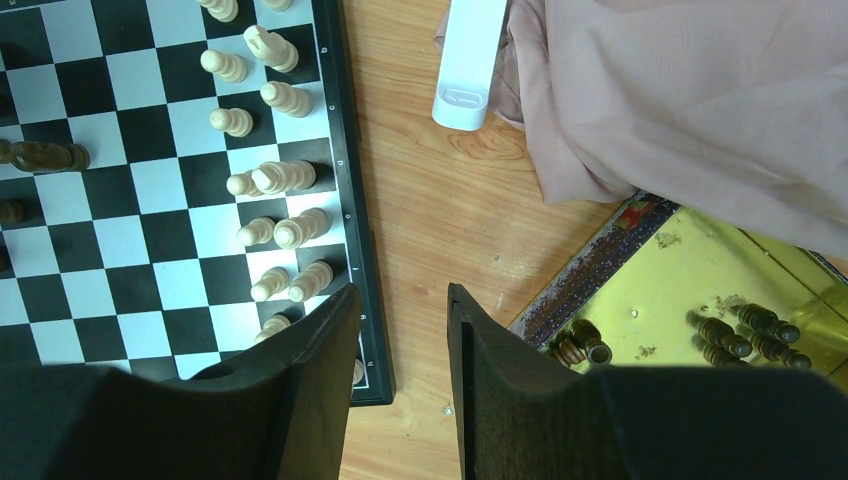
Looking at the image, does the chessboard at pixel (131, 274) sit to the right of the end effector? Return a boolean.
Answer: false
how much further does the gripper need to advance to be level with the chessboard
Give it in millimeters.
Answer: 77
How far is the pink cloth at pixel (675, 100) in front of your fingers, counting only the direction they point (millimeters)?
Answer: 65
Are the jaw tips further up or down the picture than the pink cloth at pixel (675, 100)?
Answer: down
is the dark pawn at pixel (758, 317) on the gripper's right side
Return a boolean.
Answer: true
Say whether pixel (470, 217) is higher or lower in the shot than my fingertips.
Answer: higher
